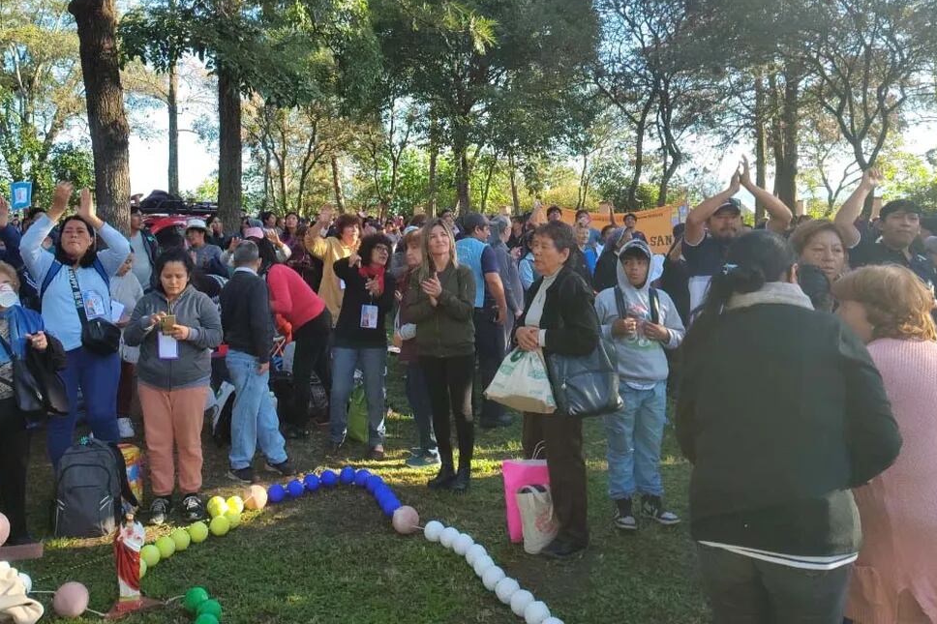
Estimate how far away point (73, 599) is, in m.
3.50
